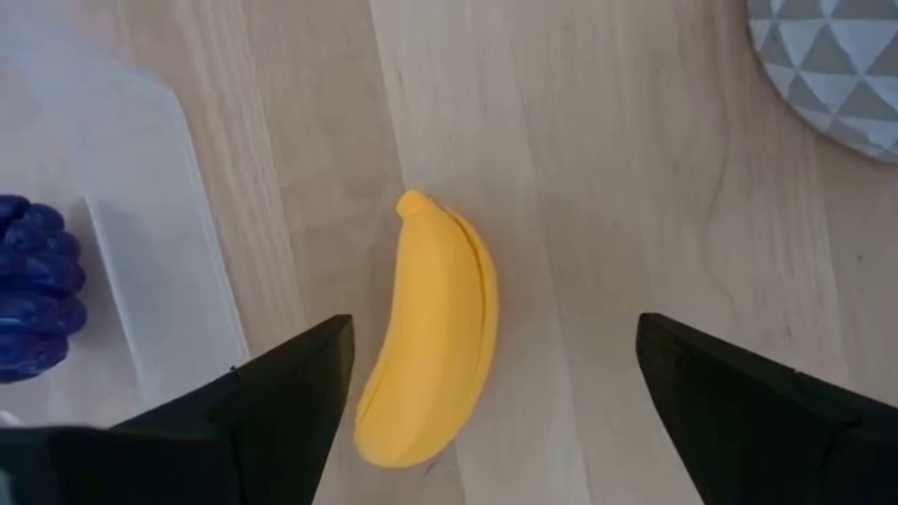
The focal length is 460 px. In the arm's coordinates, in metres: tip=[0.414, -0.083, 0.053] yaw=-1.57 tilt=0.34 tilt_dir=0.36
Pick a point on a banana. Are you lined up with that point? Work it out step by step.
Banana: pixel (431, 369)
Spot straight below the gripper: (498, 307)
Gap right in the image: about -0.021 m
Gap up in the image: about -0.019 m
Image right, in the arm's axes = (cos(yaw), sin(yaw)) = (cos(-1.57), sin(-1.57)) = (0.001, -1.000)
Image up, in the arm's axes = (-sin(yaw), cos(yaw)) = (1.000, 0.001)
Move = gap right * image right + gap up * image up = -0.021 * (0.001, -1.000) + (-0.019) * (1.000, 0.001) = (-0.019, 0.021) m
New position = tip + move = (0.414, -0.083) + (-0.019, 0.021) = (0.395, -0.062) m
Distance to move = sqrt((-0.019)^2 + 0.021^2) = 0.028 m
Lined up (within 0.02 m)? 0.028 >= 0.02, so no
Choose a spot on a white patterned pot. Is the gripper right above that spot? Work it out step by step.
White patterned pot: pixel (824, 41)
Spot straight below the gripper: (498, 307)
Gap right in the image: about 0.087 m
Gap up in the image: about 0.075 m
Image right, in the arm's axes = (cos(yaw), sin(yaw)) = (cos(-1.57), sin(-1.57)) = (0.001, -1.000)
Image up, in the arm's axes = (-sin(yaw), cos(yaw)) = (1.000, 0.001)
Move = gap right * image right + gap up * image up = 0.087 * (0.001, -1.000) + 0.075 * (1.000, 0.001) = (0.075, -0.087) m
New position = tip + move = (0.414, -0.083) + (0.075, -0.087) = (0.489, -0.170) m
Distance to move = sqrt(0.075^2 + (-0.087)^2) = 0.115 m
Lined up (within 0.02 m)? 0.115 >= 0.02, so no
